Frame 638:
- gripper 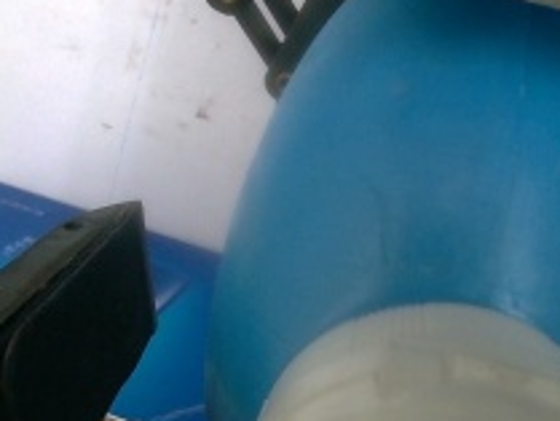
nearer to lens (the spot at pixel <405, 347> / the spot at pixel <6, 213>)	spot at pixel <405, 347>
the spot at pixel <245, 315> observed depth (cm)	7.6
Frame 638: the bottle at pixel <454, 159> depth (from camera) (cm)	6.3
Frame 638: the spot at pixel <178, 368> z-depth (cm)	24.5
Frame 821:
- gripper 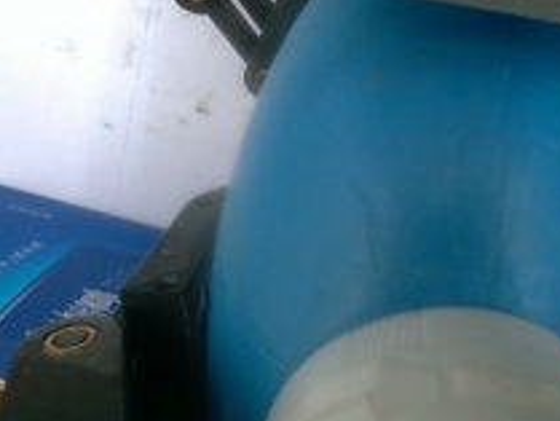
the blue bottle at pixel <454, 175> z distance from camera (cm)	6.1
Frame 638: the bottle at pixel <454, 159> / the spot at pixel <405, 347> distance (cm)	2.1
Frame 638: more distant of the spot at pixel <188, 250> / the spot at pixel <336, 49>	spot at pixel <188, 250>
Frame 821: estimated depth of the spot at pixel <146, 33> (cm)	33.4
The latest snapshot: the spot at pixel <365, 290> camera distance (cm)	6.3
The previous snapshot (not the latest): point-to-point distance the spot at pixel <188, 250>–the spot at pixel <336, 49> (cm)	29.0
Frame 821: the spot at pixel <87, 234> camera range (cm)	33.9
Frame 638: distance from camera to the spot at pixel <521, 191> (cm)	6.1
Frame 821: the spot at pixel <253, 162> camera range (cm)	7.4
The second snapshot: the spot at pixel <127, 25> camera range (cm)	33.5
